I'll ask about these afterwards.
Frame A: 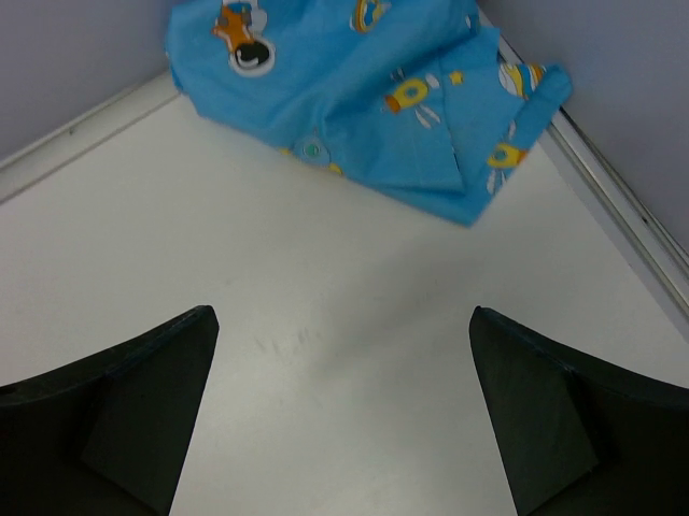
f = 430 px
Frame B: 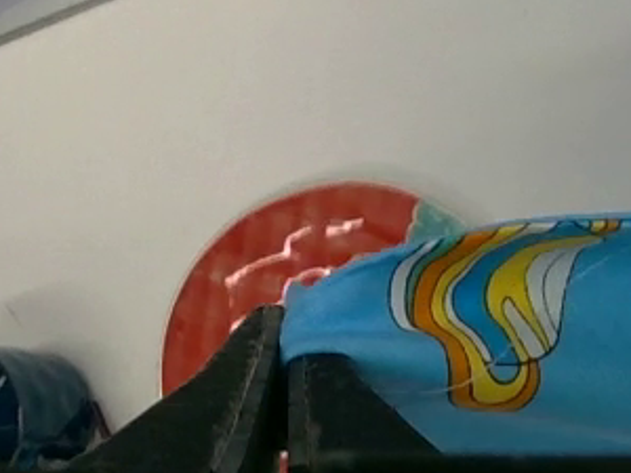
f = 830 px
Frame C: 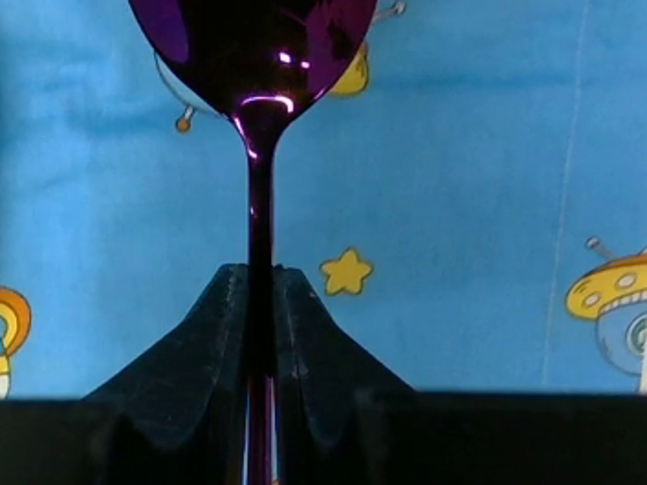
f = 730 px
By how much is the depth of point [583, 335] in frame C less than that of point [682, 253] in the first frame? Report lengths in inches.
5.4
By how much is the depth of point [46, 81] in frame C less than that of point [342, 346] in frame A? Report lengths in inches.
7.1
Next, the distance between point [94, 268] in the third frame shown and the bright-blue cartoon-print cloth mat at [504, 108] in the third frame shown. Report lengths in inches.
4.0
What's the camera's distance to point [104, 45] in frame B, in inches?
22.1
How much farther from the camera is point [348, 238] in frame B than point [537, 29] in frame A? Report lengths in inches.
4.8
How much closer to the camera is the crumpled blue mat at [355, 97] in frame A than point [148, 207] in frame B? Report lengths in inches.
8.0
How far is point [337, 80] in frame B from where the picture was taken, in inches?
20.1
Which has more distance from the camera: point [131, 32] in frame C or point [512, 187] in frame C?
point [512, 187] in frame C
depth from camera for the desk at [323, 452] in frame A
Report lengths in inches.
12.4
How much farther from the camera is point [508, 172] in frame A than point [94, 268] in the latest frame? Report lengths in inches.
7.0
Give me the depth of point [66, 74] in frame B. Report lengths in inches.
22.2
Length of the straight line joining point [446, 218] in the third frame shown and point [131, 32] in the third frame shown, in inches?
3.4
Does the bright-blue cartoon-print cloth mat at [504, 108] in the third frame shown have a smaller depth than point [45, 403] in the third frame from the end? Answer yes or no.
No
